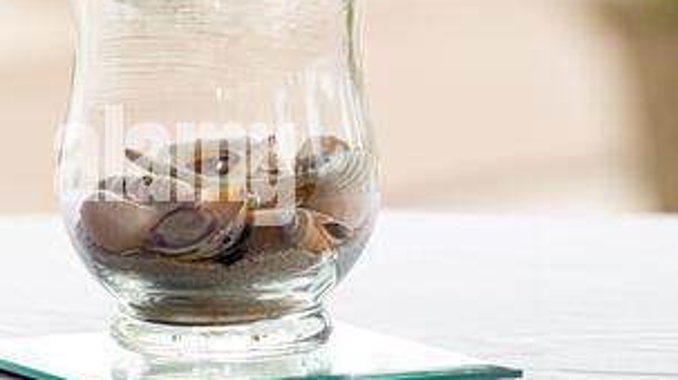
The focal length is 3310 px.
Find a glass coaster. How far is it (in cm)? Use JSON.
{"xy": [229, 378], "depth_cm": 108.4}
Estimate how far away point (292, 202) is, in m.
1.089
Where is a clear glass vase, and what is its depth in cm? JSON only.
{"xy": [218, 112], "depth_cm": 109.1}
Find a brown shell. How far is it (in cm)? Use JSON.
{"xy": [198, 231], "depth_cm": 108.2}
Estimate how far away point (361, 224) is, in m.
1.107
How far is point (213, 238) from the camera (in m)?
1.081
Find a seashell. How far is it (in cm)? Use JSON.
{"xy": [227, 157], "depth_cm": 109.0}
